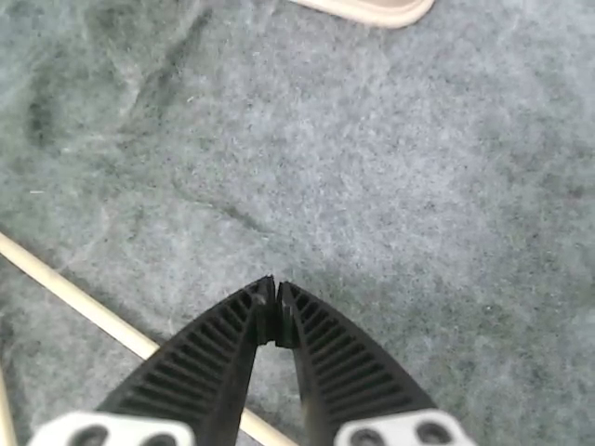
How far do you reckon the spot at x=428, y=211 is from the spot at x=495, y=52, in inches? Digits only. 2.6
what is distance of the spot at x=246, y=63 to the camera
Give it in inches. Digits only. 6.3
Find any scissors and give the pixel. Scissors not visible
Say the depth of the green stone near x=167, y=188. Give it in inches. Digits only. Not in this picture
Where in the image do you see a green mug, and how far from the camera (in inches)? Not visible
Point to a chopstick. x=85, y=301
